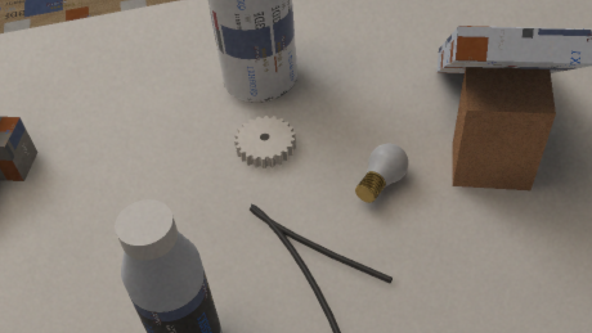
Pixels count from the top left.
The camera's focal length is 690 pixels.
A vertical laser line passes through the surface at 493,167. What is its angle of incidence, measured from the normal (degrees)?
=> 90 deg
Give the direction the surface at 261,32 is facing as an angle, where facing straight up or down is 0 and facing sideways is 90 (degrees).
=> 90 deg
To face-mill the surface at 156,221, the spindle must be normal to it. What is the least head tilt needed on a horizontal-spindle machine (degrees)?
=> 90 deg
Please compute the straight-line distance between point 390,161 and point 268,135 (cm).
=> 10.7cm
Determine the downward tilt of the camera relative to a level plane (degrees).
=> 47 deg
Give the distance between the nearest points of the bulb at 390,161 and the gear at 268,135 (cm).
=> 6.3cm
